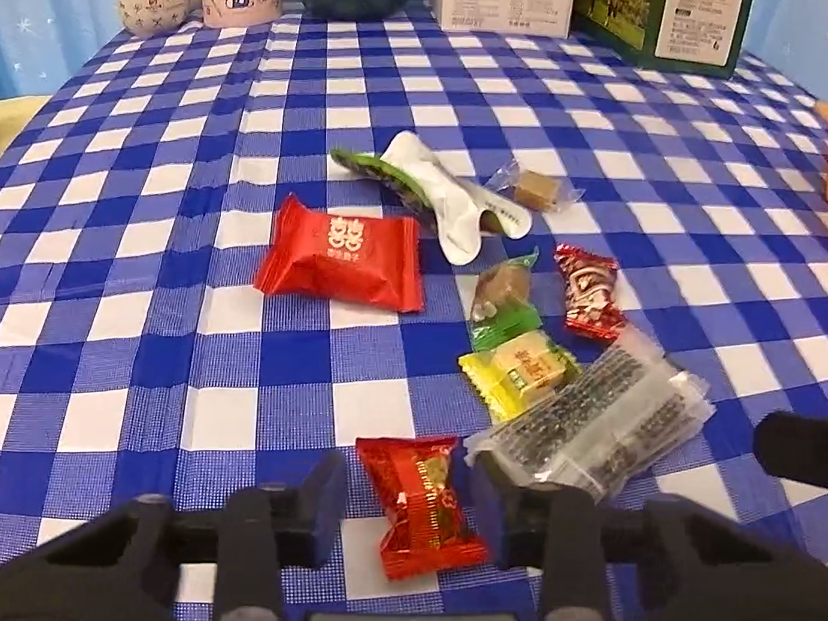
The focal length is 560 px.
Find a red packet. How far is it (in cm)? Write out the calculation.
Position in the image: (334, 257)
Endpoints: (271, 243), (418, 262)
Apparent size = sqrt((418 - 271)^2 + (262 - 243)^2) = 148 px
Actual size ≈ 6.3 cm
Distance = focal length * actual size / apparent size = 560 * 6.3 / 148 = 23.8 cm
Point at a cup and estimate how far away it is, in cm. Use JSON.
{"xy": [156, 1], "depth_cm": 46.1}
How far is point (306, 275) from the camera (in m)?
0.221
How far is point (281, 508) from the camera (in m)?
0.094
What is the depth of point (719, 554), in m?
0.075
